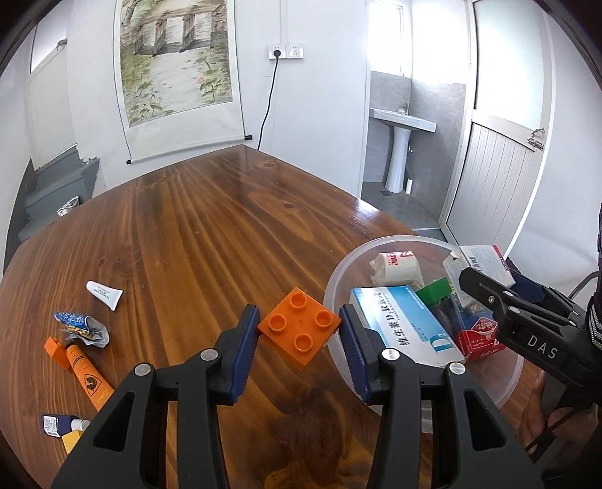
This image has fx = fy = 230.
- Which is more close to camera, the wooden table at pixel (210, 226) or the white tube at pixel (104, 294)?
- the white tube
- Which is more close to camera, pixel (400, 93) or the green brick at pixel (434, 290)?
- the green brick at pixel (434, 290)
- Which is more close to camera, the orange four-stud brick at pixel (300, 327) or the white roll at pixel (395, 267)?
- the orange four-stud brick
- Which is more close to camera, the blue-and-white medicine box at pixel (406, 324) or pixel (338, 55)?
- the blue-and-white medicine box at pixel (406, 324)
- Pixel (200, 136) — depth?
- 41.8 in
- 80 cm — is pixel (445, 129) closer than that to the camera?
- no
